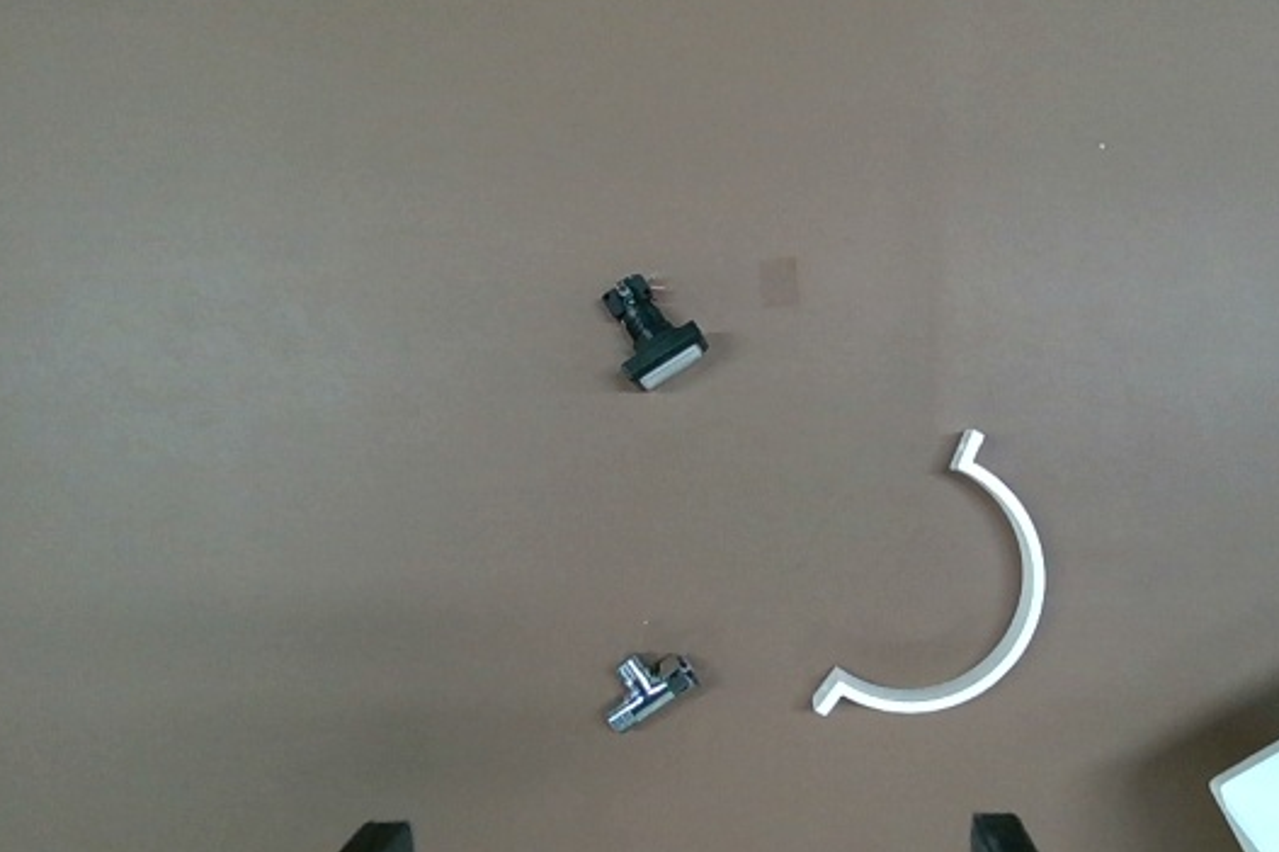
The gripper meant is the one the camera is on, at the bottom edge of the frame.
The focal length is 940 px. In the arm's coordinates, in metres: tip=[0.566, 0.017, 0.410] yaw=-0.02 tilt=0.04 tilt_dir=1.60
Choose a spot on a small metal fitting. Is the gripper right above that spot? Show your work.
Small metal fitting: pixel (656, 685)
Where the gripper would land: (743, 553)
Error right in the image ≈ -0.053 m
Error up in the image ≈ -0.076 m
Image right, in the arm's axes = (cos(yaw), sin(yaw)) = (cos(-0.02), sin(-0.02)) = (1.000, -0.020)
Image up, in the arm's axes = (-sin(yaw), cos(yaw)) = (0.020, 1.000)
Move = error right · image right + error up · image up = -0.053 · (1.000, -0.020) + (-0.076) · (0.020, 1.000) = (-0.055, -0.075) m
Goal = tip + move = (0.566, 0.017) + (-0.055, -0.075) = (0.511, -0.058) m
Distance to move = √((-0.055)² + (-0.075)²) = 0.093 m
Lined up (within 0.02 m)? 0.093 ≥ 0.02, so no
